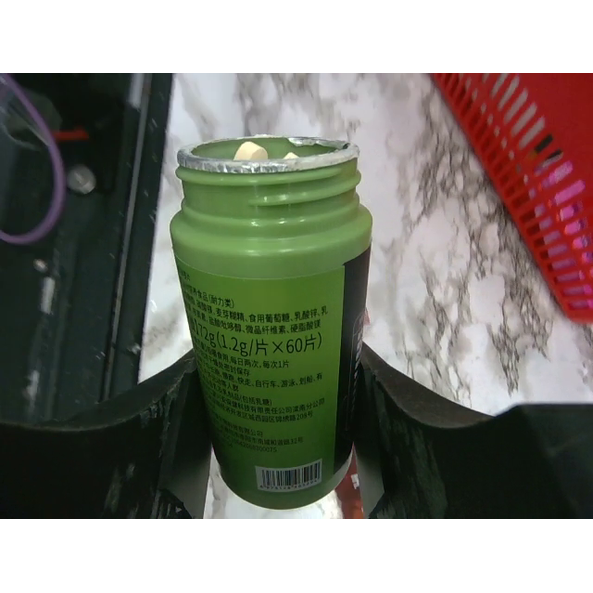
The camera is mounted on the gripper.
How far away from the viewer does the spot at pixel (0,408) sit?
The camera is separated from the spot at pixel (0,408) by 34.7 cm.
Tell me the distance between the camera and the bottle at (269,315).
From the viewpoint of this photo, the bottle at (269,315) is 7.7 cm away.
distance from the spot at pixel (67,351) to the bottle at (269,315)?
The spot at pixel (67,351) and the bottle at (269,315) sit about 36.7 cm from each other.
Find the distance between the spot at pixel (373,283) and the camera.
The distance from the camera to the spot at pixel (373,283) comes out to 38.7 cm.
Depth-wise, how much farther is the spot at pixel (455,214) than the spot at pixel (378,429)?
Taking the spot at pixel (378,429) as the reference, the spot at pixel (455,214) is farther away by 31.4 cm.
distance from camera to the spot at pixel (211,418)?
The spot at pixel (211,418) sits 10.6 cm from the camera.
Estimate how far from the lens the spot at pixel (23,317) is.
The spot at pixel (23,317) lies at roughly 36.4 cm from the camera.
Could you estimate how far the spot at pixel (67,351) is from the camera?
The distance from the camera to the spot at pixel (67,351) comes out to 36.2 cm.
